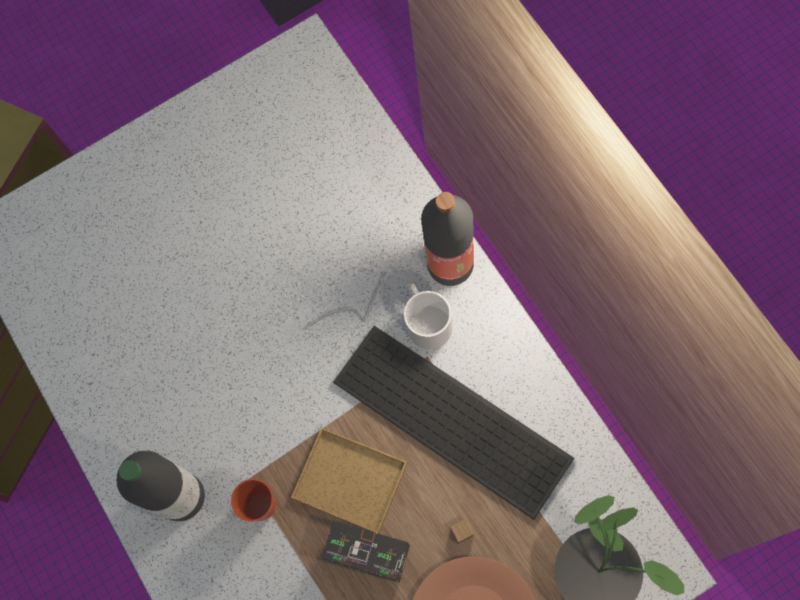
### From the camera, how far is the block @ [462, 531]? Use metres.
1.9 m

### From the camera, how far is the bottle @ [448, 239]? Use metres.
1.9 m

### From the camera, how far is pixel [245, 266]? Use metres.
2.1 m

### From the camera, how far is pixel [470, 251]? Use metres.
2.0 m

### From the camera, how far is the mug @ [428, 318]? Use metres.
2.1 m

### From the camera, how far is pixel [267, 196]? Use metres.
2.2 m

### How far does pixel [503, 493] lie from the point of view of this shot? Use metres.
2.0 m

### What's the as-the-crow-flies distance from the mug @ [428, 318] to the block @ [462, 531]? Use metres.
0.4 m

